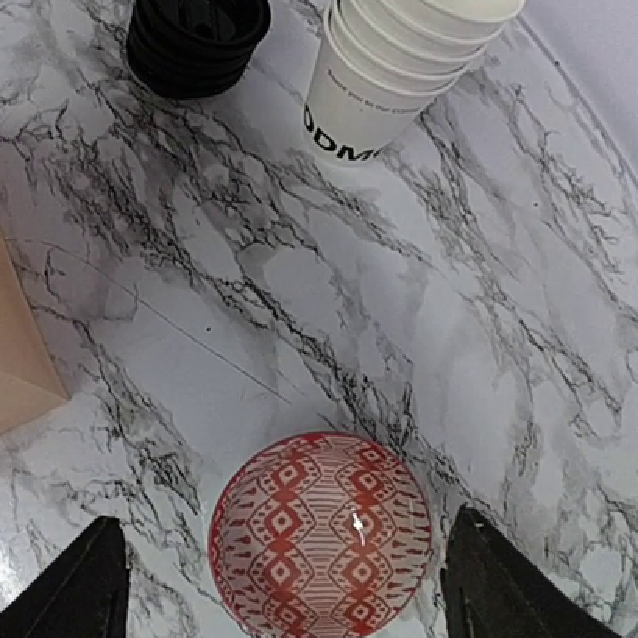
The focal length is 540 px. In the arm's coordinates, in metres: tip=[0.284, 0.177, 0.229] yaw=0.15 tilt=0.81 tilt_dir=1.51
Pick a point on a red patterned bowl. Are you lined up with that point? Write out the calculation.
Red patterned bowl: pixel (320, 523)
Spot straight below the gripper: (204, 485)
Offset right in the picture ≈ 0.067 m
Offset up in the picture ≈ -0.024 m
Picture right, in the arm's axes = (cos(yaw), sin(yaw)) = (cos(0.15), sin(0.15)) = (0.989, 0.149)
Picture up, in the arm's axes = (-sin(yaw), cos(yaw)) = (-0.149, 0.989)
Move = offset right × picture right + offset up × picture up = 0.067 × (0.989, 0.149) + (-0.024) × (-0.149, 0.989) = (0.070, -0.014) m
New position = tip + move = (0.284, 0.177) + (0.070, -0.014) = (0.354, 0.163) m
Distance to move = √(0.070² + (-0.014)²) = 0.071 m
Lined up (within 0.02 m)? 0.071 ≥ 0.02, so no
